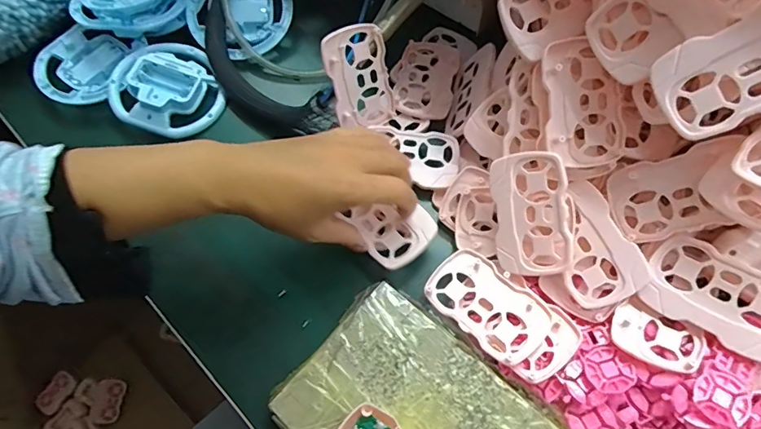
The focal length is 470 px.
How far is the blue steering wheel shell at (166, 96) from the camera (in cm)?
44.9
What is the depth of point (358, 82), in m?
0.40
